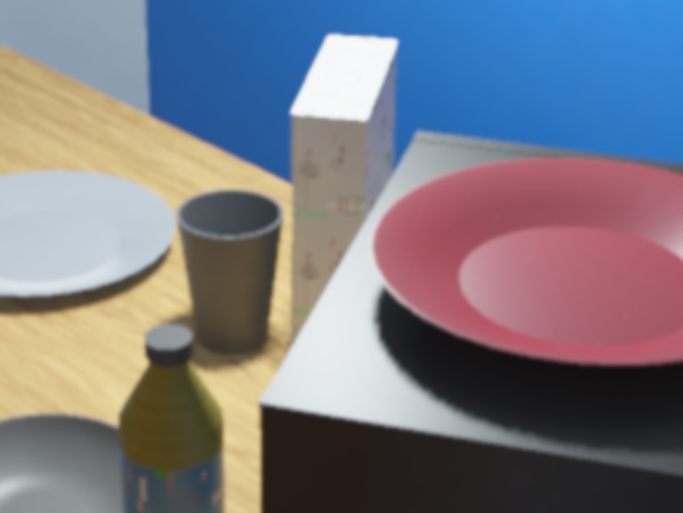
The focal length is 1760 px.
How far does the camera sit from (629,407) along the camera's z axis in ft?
2.649

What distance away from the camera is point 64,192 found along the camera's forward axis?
1662 mm

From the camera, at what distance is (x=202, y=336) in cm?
143.5

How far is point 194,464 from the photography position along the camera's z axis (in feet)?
3.594

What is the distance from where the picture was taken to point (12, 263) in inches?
61.16

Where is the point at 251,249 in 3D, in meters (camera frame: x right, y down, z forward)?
(-0.071, -0.005, 1.377)

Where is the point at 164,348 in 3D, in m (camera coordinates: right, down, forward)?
(-0.109, 0.056, 1.072)

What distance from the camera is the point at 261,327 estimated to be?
1.430 meters

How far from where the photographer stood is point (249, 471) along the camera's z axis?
1290mm

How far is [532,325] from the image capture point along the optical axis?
0.862 metres

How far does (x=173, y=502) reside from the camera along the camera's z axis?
3.621ft
